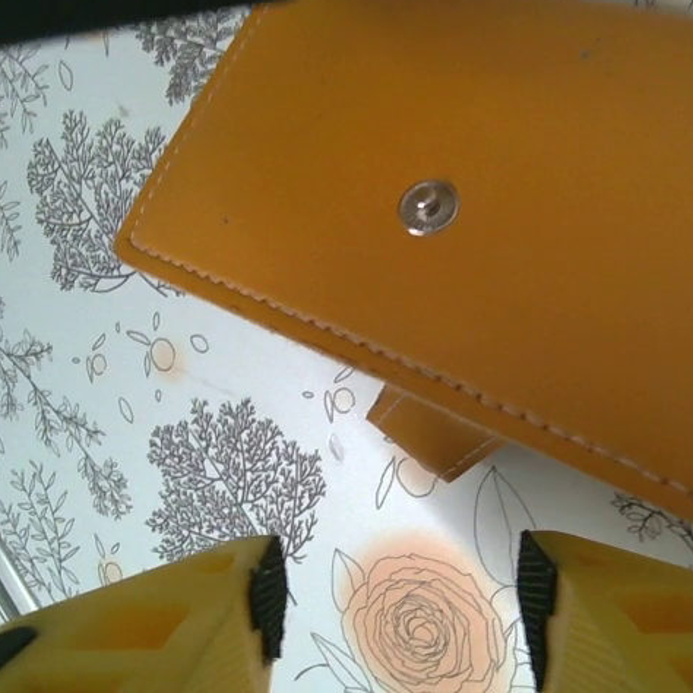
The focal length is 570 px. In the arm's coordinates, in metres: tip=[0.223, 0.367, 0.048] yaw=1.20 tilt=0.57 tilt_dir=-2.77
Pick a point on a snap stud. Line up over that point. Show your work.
Snap stud: at (427, 206)
Going straight down, the gripper lands at: (465, 497)
Offset right in the image ~ 0.008 m (as if seen from straight overhead; perspective puts the point's pixel left of the landing spot)
Offset up in the image ~ 0.055 m
Image right, in the arm's axes = (cos(yaw), sin(yaw)) = (cos(1.20), sin(1.20)) = (0.362, 0.932)
Image up, in the arm's axes = (-sin(yaw), cos(yaw)) = (-0.932, 0.362)
Move = offset right * image right + offset up * image up = 0.008 * (0.362, 0.932) + 0.055 * (-0.932, 0.362) = (-0.048, 0.027) m
New position = tip + move = (0.223, 0.367) + (-0.048, 0.027) = (0.175, 0.394) m
Distance to move = sqrt((-0.048)**2 + 0.027**2) = 0.055 m
Lined up already (within 0.02 m)? 0.055 >= 0.02, so no
